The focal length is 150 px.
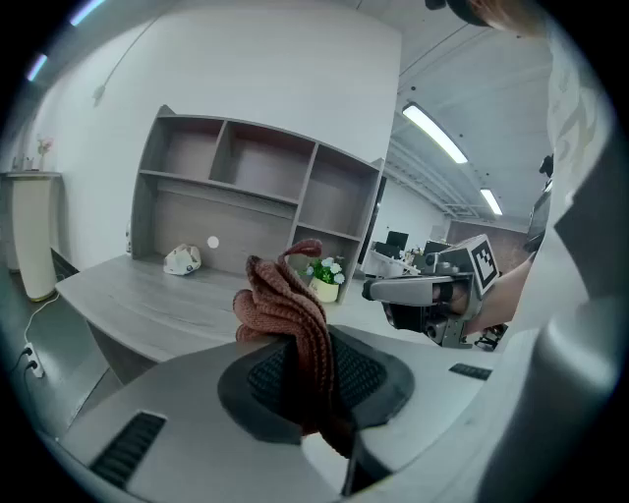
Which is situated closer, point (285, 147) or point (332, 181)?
point (285, 147)

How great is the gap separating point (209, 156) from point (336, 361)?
0.725 meters

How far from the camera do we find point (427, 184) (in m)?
3.031

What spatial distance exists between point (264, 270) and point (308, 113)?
731 millimetres

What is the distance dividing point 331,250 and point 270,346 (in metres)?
0.610

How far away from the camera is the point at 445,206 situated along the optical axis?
3462mm

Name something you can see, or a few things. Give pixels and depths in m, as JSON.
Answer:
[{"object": "reddish-brown knitted cloth", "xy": [288, 312], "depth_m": 0.088}]

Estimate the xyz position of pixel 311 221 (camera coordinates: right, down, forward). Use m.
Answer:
(-0.012, -0.122, 0.615)

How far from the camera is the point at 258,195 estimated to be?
0.451 metres

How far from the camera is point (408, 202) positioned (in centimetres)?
361.0

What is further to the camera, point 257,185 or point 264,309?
point 257,185

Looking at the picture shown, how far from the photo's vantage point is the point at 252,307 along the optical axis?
94 mm

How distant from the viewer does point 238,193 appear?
51.6 cm

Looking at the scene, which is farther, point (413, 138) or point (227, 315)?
point (413, 138)

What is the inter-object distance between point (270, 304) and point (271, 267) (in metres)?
0.025

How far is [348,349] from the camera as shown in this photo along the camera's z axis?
7.3 cm

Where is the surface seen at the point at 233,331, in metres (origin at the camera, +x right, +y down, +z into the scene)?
(-0.196, 0.198, 0.309)

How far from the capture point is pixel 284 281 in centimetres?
9.9
